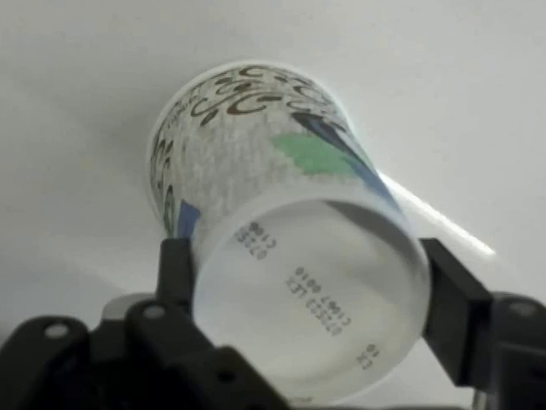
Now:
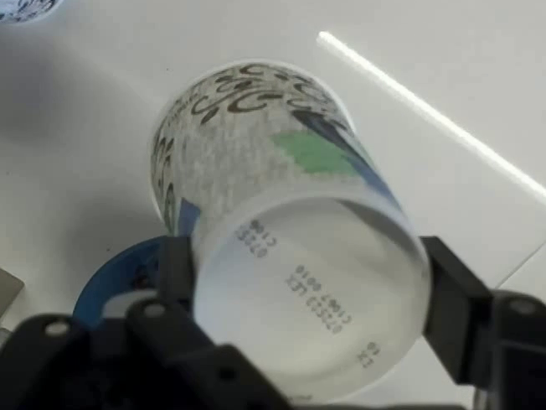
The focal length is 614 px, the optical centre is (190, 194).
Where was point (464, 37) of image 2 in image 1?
[421, 67]
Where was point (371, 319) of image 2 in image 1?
moved
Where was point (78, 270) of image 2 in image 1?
out of view
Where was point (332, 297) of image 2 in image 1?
moved
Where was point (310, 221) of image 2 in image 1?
moved
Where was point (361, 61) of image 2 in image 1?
hidden
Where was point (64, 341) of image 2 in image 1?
on the gripper
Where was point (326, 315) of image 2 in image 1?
moved
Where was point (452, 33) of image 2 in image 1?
[404, 62]
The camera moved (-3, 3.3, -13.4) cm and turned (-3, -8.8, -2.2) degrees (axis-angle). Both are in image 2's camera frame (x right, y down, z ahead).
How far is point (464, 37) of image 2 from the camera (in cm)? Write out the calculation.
In image 1: (421, 67)
Lens distortion: small
Without the rotation = (421, 67) rotated by (3, 8.8, 2.2) degrees = (546, 34)
Disparity in x = 546 - 464 = 82 px
Pixels from centre = 546 - 190 = 356 px
Depth = (focal length * move right - pixels from centre * move ahead) / disparity = (614 * (-3) - 356 * (-13.4)) / 82 = (-1842 - (-4770.4)) / 82 = 2928.4 / 82 = 35.7 cm
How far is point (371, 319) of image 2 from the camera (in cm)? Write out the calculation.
In image 1: it moved, so can't triangulate
Depth by eye ~ 16.4 cm
